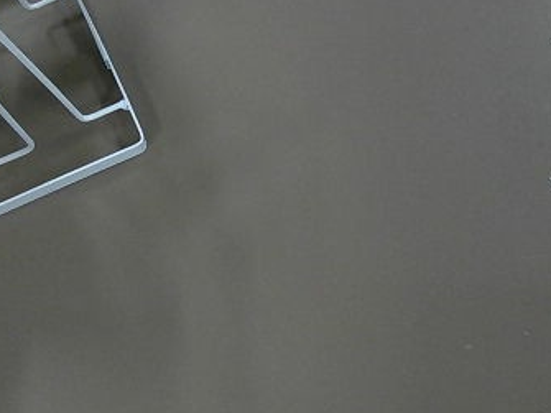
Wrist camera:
(1) What's the z-distance of the point at (490,41) from the camera, in inches?
Solution: Approximately 18.0in
(2) Compute the depth of the point at (362,229) in camera coordinates. Answer in inches.
Solution: Approximately 16.8in
(3) Give me the depth of the point at (137,10). Answer in inches.
Solution: Approximately 17.9in
(4) What's the range from the camera to the point at (10,354), in inches?
Solution: Approximately 15.9in
(5) Give me the range from the camera to the point at (0,232). Answer in inches.
Solution: Approximately 16.5in
(6) The point at (326,254): more than 8in from the lens or not? Return a boolean.
Solution: True
(7) The point at (76,311) — depth, in inches?
Solution: Approximately 16.2in
